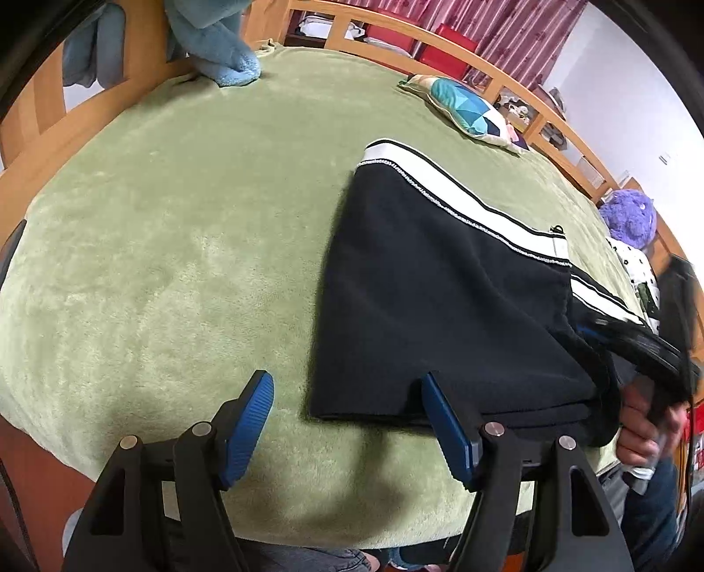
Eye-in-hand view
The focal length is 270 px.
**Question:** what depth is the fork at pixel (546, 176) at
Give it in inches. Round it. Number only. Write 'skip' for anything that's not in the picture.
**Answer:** skip

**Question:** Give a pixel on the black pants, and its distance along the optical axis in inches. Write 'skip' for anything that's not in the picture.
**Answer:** (440, 299), 7 in

